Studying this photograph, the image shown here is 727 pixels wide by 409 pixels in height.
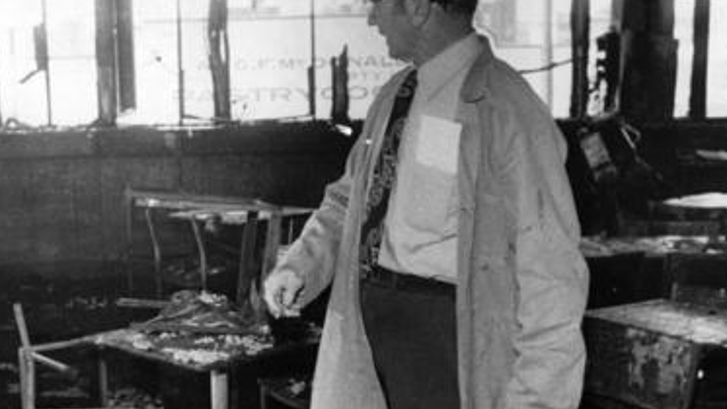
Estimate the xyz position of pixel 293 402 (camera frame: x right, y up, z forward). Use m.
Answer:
(-0.31, -0.87, 4.81)

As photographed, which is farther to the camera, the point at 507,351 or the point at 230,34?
the point at 230,34

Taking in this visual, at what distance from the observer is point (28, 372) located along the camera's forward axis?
507 centimetres

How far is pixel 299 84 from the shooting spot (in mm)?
16014

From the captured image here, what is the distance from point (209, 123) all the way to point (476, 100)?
10.9 m

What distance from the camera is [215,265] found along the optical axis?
33.5 feet

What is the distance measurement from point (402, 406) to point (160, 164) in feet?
32.4

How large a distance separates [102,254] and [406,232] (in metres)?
9.89

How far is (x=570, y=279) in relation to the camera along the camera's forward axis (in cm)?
274

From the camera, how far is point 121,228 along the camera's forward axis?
12353mm

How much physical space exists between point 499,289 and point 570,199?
29 cm

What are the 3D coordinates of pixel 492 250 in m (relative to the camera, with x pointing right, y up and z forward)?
(0.33, -0.12, 2.85)

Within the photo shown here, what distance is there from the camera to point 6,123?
44.0 feet

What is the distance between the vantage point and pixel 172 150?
12.5 metres

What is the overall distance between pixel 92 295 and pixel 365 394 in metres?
8.61

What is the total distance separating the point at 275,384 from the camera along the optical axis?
5.03m

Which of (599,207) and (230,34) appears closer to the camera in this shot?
(599,207)

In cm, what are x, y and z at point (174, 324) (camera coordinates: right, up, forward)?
(-91, -58, 524)

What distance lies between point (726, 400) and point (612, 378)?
1268 millimetres

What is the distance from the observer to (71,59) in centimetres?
1527

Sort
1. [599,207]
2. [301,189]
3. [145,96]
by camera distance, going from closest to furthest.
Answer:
1. [599,207]
2. [301,189]
3. [145,96]

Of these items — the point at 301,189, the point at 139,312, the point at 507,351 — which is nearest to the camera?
the point at 507,351

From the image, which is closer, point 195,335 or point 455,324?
point 455,324
